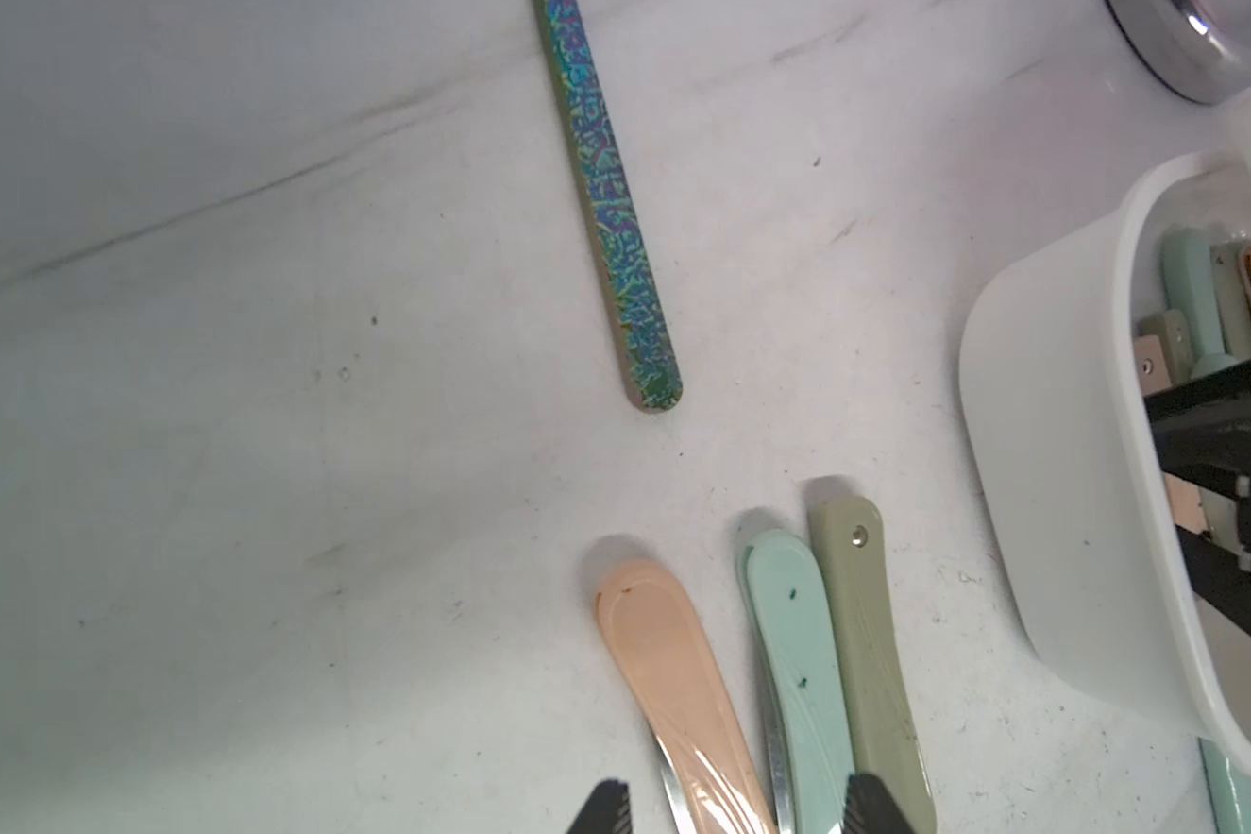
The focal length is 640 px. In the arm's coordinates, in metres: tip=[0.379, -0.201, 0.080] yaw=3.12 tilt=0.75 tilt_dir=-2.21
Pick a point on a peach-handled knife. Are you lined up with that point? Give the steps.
Peach-handled knife: at (683, 729)
Spot straight below the gripper: (714, 804)
Offset right in the image: about 0.020 m (as if seen from straight overhead; perspective puts the point's pixel left of the landing spot)
Offset up in the image: about -0.007 m (as if seen from straight overhead; perspective puts the point's pixel above the landing spot)
Image right, in the arm's axes = (cos(yaw), sin(yaw)) = (cos(3.12), sin(3.12)) = (-1.000, 0.022)
Image up, in the arm's axes = (-sin(yaw), cos(yaw)) = (-0.022, -1.000)
Move = offset right * image right + offset up * image up = 0.020 * (-1.000, 0.022) + (-0.007) * (-0.022, -1.000) = (-0.020, 0.007) m
Target = tip + move = (0.379, -0.201) + (-0.020, 0.007) = (0.359, -0.194) m
Length of the move = sqrt((-0.020)^2 + 0.007^2) = 0.021 m
Lined up (within 0.02 m)? 0.021 >= 0.02, so no
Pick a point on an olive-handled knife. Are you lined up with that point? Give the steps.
Olive-handled knife: at (870, 649)
Spot straight below the gripper: (714, 804)
Offset right in the image: about 0.077 m
Offset up in the image: about 0.006 m
Image right, in the arm's axes = (cos(yaw), sin(yaw)) = (cos(3.12), sin(3.12)) = (-1.000, 0.022)
Image up, in the arm's axes = (-sin(yaw), cos(yaw)) = (-0.022, -1.000)
Move = offset right * image right + offset up * image up = 0.077 * (-1.000, 0.022) + 0.006 * (-0.022, -1.000) = (-0.077, -0.004) m
Target = tip + move = (0.379, -0.201) + (-0.077, -0.004) = (0.302, -0.205) m
Length of the move = sqrt((-0.077)^2 + (-0.004)^2) = 0.077 m
Lined up (within 0.02 m)? 0.077 >= 0.02, so no
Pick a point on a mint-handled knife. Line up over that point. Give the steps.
Mint-handled knife: at (797, 688)
Spot straight below the gripper: (714, 804)
Offset right in the image: about 0.053 m
Offset up in the image: about -0.002 m
Image right, in the arm's axes = (cos(yaw), sin(yaw)) = (cos(3.12), sin(3.12)) = (-1.000, 0.022)
Image up, in the arm's axes = (-sin(yaw), cos(yaw)) = (-0.022, -1.000)
Move = offset right * image right + offset up * image up = 0.053 * (-1.000, 0.022) + (-0.002) * (-0.022, -1.000) = (-0.053, 0.003) m
Target = tip + move = (0.379, -0.201) + (-0.053, 0.003) = (0.326, -0.198) m
Length of the move = sqrt((-0.053)^2 + 0.003^2) = 0.053 m
Lined up already (within 0.02 m)? 0.053 >= 0.02, so no
